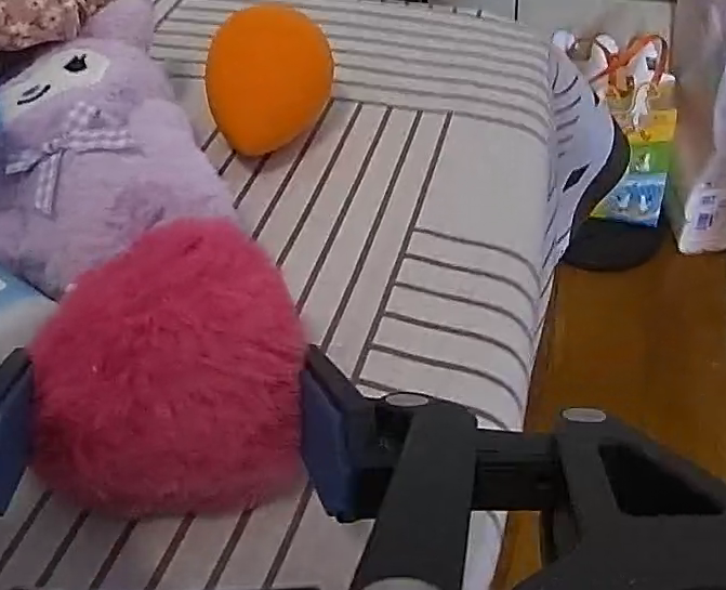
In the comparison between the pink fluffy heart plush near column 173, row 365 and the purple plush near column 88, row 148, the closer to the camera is the pink fluffy heart plush.
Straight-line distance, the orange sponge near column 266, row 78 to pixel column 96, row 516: 13.2 cm.
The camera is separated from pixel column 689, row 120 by 104.7 cm.
